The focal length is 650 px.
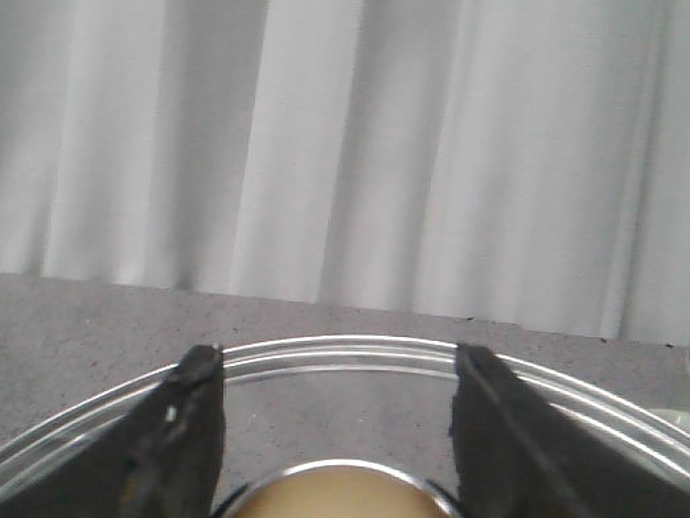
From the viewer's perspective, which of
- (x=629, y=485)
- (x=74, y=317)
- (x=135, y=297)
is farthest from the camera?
(x=135, y=297)

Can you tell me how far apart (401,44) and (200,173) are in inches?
9.09

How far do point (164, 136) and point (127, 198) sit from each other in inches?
3.06

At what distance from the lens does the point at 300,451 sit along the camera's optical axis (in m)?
0.42

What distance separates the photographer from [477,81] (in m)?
0.60

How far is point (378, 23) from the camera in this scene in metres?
0.59

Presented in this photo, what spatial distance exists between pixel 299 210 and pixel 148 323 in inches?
6.95

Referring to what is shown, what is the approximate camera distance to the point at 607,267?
2.054 ft

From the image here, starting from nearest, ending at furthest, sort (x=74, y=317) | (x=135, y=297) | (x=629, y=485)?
(x=629, y=485) → (x=74, y=317) → (x=135, y=297)

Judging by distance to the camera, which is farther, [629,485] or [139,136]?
[139,136]

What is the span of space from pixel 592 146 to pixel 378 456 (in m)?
0.35

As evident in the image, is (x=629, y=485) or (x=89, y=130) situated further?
(x=89, y=130)

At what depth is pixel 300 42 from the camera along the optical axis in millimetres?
595

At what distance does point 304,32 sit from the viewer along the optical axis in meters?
0.59

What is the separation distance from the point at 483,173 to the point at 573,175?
8.1 cm

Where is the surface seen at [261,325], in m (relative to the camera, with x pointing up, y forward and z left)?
(-0.062, 0.604, 0.078)

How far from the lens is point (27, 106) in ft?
2.10

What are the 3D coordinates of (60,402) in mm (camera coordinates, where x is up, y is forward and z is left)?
(-97, 449, 194)

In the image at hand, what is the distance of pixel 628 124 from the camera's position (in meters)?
0.59

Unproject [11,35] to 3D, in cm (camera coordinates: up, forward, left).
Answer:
(21.3, 61.5, 31.7)

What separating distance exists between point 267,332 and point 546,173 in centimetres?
29.6

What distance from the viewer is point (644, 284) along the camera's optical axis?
0.64 meters

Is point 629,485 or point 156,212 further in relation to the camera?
point 156,212
